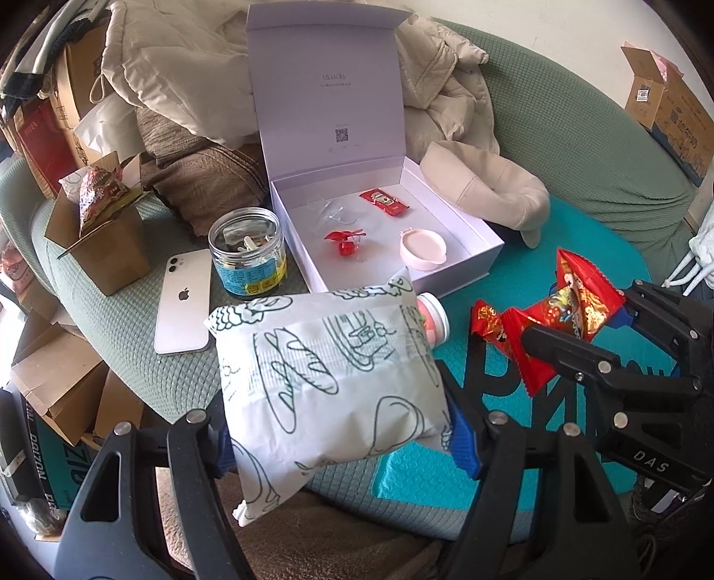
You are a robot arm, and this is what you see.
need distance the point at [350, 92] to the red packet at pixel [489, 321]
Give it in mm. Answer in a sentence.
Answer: The vector from the point at [350, 92] to the red packet at pixel [489, 321] has a length of 341 mm.
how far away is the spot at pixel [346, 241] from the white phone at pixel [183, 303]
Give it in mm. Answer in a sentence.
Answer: The distance from the white phone at pixel [183, 303] to the spot at pixel [346, 241] is 210 mm.
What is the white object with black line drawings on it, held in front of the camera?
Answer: A wrapped package
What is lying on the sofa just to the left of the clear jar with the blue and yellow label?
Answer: A white phone
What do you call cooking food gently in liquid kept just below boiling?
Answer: Simmering
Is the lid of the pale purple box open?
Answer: Yes, it is open.
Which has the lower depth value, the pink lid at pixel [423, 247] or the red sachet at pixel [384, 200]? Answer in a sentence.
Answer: Comparing how far the pink lid at pixel [423, 247] and the red sachet at pixel [384, 200] are from the camera, the nearer is the pink lid.
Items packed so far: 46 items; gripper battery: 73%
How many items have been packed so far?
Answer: 46 items have been packed so far.
